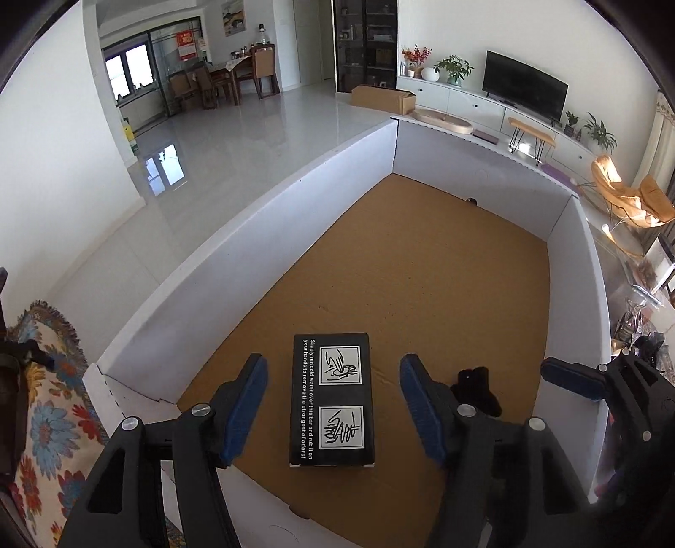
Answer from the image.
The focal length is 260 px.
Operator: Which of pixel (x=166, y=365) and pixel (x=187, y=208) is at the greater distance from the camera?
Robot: pixel (x=187, y=208)
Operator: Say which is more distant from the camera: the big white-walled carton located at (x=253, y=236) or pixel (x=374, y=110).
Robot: pixel (x=374, y=110)
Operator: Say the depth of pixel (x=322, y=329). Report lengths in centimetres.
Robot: roughly 22.8 centimetres
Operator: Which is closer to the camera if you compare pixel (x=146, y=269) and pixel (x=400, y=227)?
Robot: pixel (x=400, y=227)
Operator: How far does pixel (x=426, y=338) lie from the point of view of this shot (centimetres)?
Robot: roughly 21.8 centimetres
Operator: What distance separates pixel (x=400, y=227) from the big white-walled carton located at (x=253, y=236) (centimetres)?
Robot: roughly 18.1 centimetres
